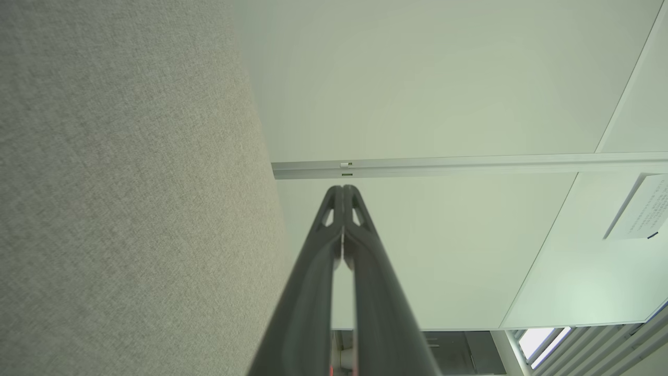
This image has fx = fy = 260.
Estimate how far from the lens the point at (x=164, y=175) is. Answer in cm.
18.7 centimetres
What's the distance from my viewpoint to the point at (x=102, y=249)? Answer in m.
0.142 metres
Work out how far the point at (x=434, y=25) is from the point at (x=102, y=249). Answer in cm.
68.8 centimetres
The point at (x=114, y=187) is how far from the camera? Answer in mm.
149 millimetres
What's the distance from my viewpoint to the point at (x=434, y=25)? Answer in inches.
22.5 inches
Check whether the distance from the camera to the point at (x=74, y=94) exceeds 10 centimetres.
yes
